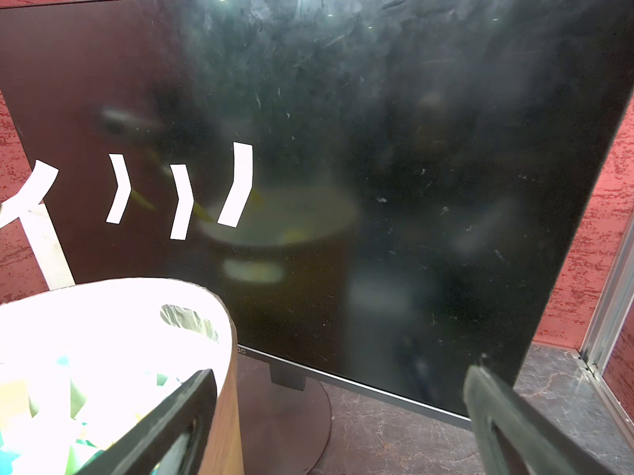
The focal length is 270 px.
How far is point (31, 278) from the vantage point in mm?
667

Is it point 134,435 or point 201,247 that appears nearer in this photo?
point 134,435

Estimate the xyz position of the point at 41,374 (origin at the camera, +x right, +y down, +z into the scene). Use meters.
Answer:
(-0.269, 0.126, 0.286)

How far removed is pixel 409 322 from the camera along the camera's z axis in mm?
254

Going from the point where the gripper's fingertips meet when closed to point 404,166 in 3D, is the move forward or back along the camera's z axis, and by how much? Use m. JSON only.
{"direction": "forward", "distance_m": 0.110}

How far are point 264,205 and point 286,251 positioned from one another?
50mm

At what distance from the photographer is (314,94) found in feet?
0.70

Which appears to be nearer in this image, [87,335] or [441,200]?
[441,200]

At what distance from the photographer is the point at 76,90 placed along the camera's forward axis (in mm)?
308

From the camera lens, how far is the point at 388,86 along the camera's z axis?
0.19 meters

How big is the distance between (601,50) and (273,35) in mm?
215

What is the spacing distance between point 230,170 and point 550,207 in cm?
27.1

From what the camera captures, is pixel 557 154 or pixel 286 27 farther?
pixel 286 27

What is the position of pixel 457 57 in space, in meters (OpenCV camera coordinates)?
(0.094, -0.112, 0.168)

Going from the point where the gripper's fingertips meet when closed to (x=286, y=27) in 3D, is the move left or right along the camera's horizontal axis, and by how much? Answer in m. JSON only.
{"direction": "left", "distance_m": 0.031}

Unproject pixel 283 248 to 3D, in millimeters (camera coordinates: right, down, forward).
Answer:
(-34, 10, 279)

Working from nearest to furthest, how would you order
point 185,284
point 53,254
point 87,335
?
1. point 185,284
2. point 87,335
3. point 53,254

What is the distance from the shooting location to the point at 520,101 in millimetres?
163

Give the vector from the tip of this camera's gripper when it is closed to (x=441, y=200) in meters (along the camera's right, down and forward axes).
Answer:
(0.090, -0.077, 0.108)

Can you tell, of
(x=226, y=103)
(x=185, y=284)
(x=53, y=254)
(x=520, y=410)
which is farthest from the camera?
(x=53, y=254)

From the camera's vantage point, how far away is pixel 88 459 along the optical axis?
200 millimetres

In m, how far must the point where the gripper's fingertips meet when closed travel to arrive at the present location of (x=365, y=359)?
0.21

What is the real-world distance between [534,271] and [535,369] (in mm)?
461

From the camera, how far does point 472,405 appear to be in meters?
0.09

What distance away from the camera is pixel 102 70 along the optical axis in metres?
0.28

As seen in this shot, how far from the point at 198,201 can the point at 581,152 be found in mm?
331

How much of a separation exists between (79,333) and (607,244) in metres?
0.82
